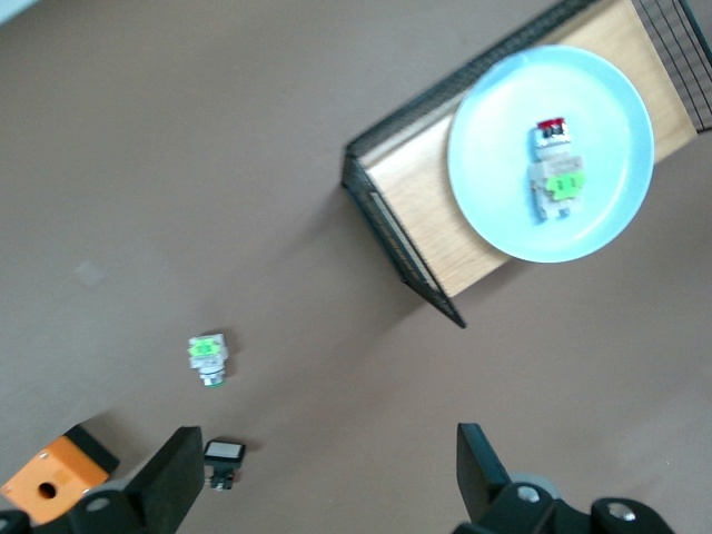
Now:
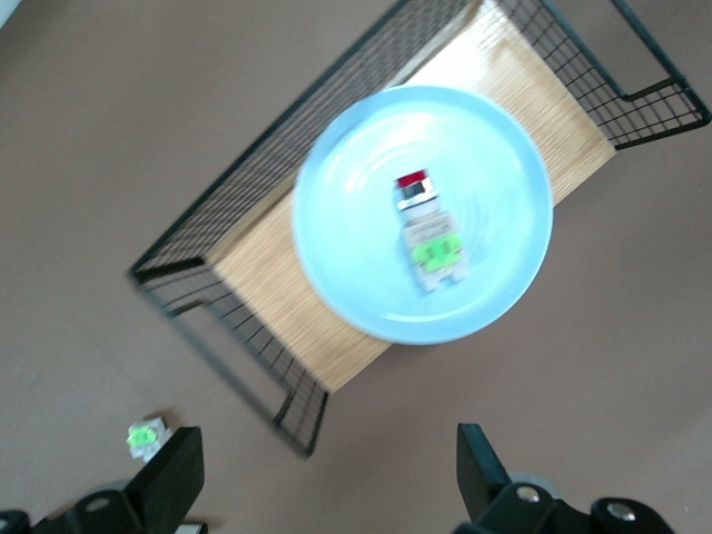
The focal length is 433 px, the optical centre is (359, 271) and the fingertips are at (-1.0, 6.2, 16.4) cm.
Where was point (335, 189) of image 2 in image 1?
[484, 121]
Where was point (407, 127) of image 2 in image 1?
[549, 82]
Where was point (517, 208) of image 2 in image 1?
[621, 164]
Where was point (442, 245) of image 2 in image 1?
[570, 180]
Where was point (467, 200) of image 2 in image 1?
[586, 150]
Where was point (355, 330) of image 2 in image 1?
[475, 247]
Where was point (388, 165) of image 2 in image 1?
[528, 110]
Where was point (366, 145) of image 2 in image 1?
[515, 90]
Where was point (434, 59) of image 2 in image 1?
[578, 31]
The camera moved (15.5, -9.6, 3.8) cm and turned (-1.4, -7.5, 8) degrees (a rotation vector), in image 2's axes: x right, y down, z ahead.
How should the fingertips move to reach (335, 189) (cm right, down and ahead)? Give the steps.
In image 1: (484, 121)
Lens distortion: small
With the camera's turn undone = (484, 121) rotated by (1.4, 7.5, -8) degrees = (525, 81)
Shift in x = 525 − 335 = 190 px
Pixels from centre = 525 − 359 = 166 px
Depth = (focal length × move right − pixels from centre × move ahead) ÷ shift = (433 × 15.5 − 166 × 3.8) ÷ 190 = (6711.5 − 630.8) ÷ 190 = 6080.7 ÷ 190 = 32.0 cm
Right of the camera = (x − centre x) × depth ÷ focal length = (335 − 359) × 32.0 ÷ 433 = -1.8 cm
Down from the camera = (y − centre y) × depth ÷ focal length = (189 − 271) × 32.0 ÷ 433 = -6.1 cm
Offset = (right, down, depth) − fingertips = (-1.8, -6.1, 32.0) − (-1.0, 6.2, 16.4) = (-0.8, -12.3, 15.6) cm
If I closed now, would that point be between the fingertips? no
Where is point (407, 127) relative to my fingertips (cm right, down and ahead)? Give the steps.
In image 1: (549, 82)
Lens distortion: small
With the camera's turn undone = (549, 82) rotated by (1.4, 7.5, -8) degrees = (592, 25)
Shift in x = 592 − 407 = 185 px
Pixels from centre = 592 − 359 = 233 px
Depth = (focal length × move right − pixels from centre × move ahead) ÷ shift = (433 × 15.5 − 233 × 3.8) ÷ 185 = (6711.5 − 885.4) ÷ 185 = 5826.1 ÷ 185 = 31.5 cm
Right of the camera = (x − centre x) × depth ÷ focal length = (407 − 359) × 31.5 ÷ 433 = 3.5 cm
Down from the camera = (y − centre y) × depth ÷ focal length = (127 − 271) × 31.5 ÷ 433 = -10.5 cm
Offset = (right, down, depth) − fingertips = (3.5, -10.5, 31.5) − (-1.0, 6.2, 16.4) = (4.5, -16.7, 15.1) cm
If I closed now, would that point be between the fingertips? no
